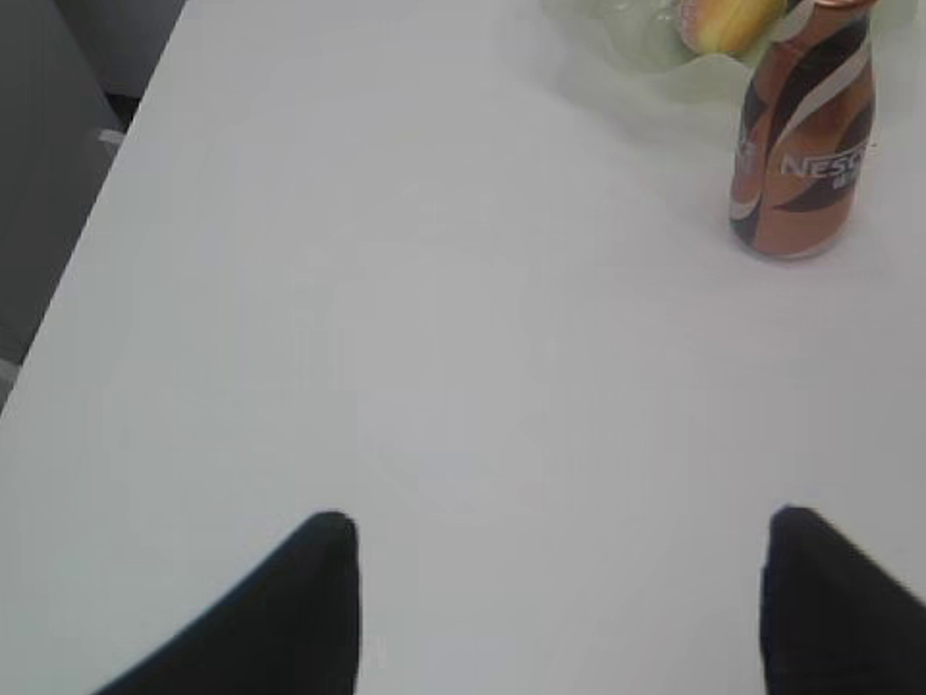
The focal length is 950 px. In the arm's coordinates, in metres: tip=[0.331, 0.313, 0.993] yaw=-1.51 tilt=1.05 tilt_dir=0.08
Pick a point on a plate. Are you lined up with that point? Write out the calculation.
Plate: at (600, 31)
Going straight down, the gripper lands: below the image
Offset right in the image ≈ 0.021 m
Offset up in the image ≈ 0.405 m
Image right, in the arm's axes = (cos(yaw), sin(yaw)) = (cos(-1.51), sin(-1.51)) = (0.061, -0.998)
Image up, in the arm's axes = (-sin(yaw), cos(yaw)) = (0.998, 0.061)
Move = offset right × image right + offset up × image up = 0.021 × (0.061, -0.998) + 0.405 × (0.998, 0.061) = (0.405, 0.004) m
Target = tip + move = (0.331, 0.313) + (0.405, 0.004) = (0.736, 0.317) m
Length of the move = √(0.405² + 0.004²) = 0.405 m
Lined up (within 0.02 m)? 0.405 ≥ 0.02, so no
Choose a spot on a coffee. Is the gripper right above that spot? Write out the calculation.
Coffee: at (807, 111)
Going straight down, the gripper lands: below the image
Offset right in the image ≈ 0.103 m
Offset up in the image ≈ 0.272 m
Image right, in the arm's axes = (cos(yaw), sin(yaw)) = (cos(-1.51), sin(-1.51)) = (0.061, -0.998)
Image up, in the arm's axes = (-sin(yaw), cos(yaw)) = (0.998, 0.061)
Move = offset right × image right + offset up × image up = 0.103 × (0.061, -0.998) + 0.272 × (0.998, 0.061) = (0.278, -0.086) m
Target = tip + move = (0.331, 0.313) + (0.278, -0.086) = (0.609, 0.227) m
Length of the move = √(0.278² + (-0.086)²) = 0.291 m
Lined up (within 0.02 m)? 0.291 ≥ 0.02, so no
